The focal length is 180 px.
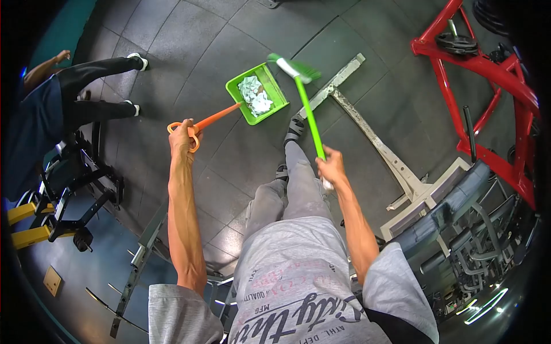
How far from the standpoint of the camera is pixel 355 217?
1.319ft

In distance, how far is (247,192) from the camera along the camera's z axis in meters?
1.49

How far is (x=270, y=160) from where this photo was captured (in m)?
1.33

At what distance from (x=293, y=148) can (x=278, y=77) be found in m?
0.46

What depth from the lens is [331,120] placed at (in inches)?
43.61

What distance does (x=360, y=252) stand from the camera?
1.227 feet

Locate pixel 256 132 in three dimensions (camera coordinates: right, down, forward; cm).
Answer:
(-13.4, -29.9, 120.6)

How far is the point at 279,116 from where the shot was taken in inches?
44.89

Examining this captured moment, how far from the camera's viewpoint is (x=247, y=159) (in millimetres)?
1334

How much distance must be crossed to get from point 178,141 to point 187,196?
12.5 cm

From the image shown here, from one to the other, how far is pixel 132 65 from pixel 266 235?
5.052ft

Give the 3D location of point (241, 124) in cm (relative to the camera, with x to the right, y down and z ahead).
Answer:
(-23.4, -34.6, 116.2)

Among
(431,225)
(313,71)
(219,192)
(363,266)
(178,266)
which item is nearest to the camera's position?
(178,266)

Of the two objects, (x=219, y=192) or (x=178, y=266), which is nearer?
(x=178, y=266)

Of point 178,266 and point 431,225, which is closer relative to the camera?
point 178,266

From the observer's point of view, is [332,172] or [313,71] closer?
[332,172]

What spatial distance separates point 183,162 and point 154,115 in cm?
130.4

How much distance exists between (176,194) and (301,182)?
1.717ft

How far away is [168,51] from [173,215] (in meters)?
1.24

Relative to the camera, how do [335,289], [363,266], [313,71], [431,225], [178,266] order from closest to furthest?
[335,289], [178,266], [363,266], [431,225], [313,71]

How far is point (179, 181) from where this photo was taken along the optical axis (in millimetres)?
343

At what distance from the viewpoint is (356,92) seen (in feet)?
3.33

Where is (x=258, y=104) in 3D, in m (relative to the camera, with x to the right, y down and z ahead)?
(-0.111, -0.451, 1.061)
